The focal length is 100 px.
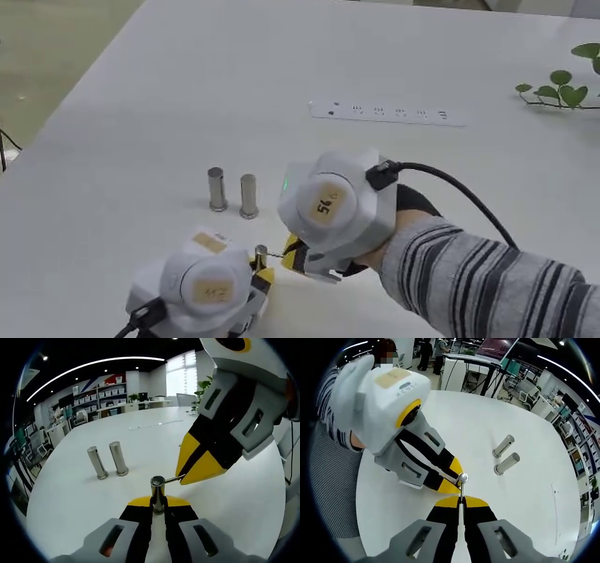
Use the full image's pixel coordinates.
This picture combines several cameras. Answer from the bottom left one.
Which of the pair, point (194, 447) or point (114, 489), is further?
point (114, 489)

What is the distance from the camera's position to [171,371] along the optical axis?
308.5cm

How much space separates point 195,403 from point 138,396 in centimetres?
285.1

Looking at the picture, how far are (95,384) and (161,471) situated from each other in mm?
5882

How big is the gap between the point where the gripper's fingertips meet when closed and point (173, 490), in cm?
4.3

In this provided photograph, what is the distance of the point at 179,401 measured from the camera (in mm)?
1213

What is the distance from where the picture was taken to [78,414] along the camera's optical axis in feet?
10.36

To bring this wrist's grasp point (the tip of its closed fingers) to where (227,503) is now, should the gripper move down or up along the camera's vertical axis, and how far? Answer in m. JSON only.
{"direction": "down", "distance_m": 0.022}

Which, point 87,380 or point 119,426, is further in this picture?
point 87,380

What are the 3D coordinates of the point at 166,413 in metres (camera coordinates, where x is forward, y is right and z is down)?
(0.740, 0.088, -0.314)

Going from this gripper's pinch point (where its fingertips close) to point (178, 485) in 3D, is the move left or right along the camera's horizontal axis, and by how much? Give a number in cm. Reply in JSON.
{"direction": "right", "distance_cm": 3.5}

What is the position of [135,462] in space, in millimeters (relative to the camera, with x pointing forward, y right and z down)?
(217, -45, 22)

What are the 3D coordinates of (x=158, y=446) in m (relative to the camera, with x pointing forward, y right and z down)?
(0.279, 0.008, -0.019)

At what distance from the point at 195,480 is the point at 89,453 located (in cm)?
16.6

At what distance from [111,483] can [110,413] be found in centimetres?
486.2

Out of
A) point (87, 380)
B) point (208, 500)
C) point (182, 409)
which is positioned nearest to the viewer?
point (208, 500)

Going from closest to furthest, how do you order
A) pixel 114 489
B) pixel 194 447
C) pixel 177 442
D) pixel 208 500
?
pixel 194 447, pixel 208 500, pixel 114 489, pixel 177 442

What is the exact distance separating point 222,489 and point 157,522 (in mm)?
121

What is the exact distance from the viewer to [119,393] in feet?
13.39

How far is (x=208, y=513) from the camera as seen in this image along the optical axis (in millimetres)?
106

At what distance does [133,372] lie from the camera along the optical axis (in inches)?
157.41

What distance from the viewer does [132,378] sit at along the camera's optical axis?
13.555 feet

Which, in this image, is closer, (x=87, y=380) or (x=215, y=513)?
(x=215, y=513)

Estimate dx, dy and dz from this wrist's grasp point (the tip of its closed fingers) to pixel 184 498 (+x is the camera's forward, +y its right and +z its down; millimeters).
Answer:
(19, 40, 11)

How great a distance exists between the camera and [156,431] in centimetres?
38.5

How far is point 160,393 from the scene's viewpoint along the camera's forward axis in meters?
4.25

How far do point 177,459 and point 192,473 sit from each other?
0.14m
